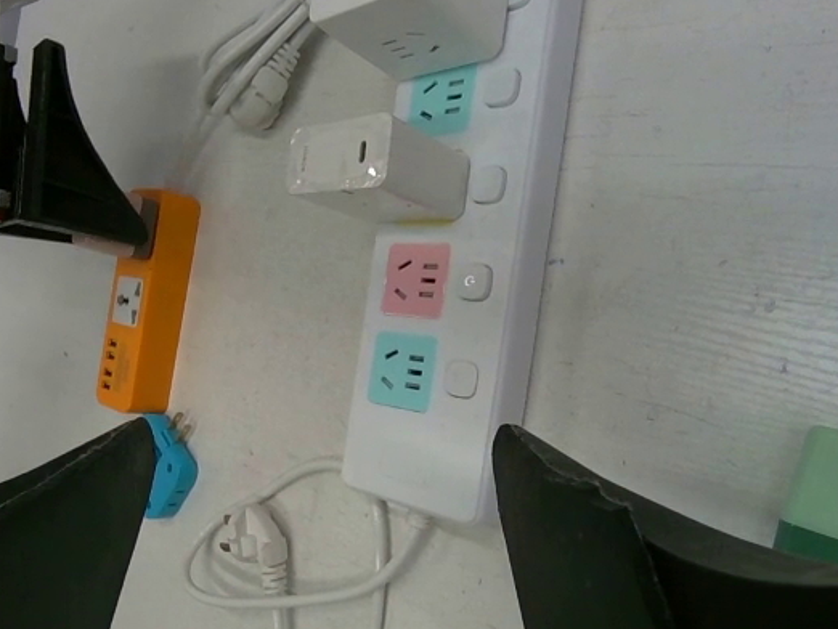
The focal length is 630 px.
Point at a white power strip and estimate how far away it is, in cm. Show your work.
Position in the image: (450, 329)
Opposite edges: (383, 227), (546, 251)
Span in the image = sqrt((546 - 383)^2 + (251 - 227)^2) = 165 px
Physical span ≈ 7.7 cm
Depth = focal length * physical span / span in the image = 630 * 7.7 / 165 = 29.4 cm
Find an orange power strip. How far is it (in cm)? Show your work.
Position in the image: (150, 286)
Opposite edges: (129, 411), (166, 191)
Span in the image = sqrt((166 - 129)^2 + (411 - 191)^2) = 223 px
Physical span ≈ 15.4 cm
Depth = focal length * physical span / span in the image = 630 * 15.4 / 223 = 43.5 cm
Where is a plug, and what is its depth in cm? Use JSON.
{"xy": [374, 169], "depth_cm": 23.6}
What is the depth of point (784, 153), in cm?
22.4
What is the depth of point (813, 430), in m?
0.195
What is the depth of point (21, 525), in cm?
9.1
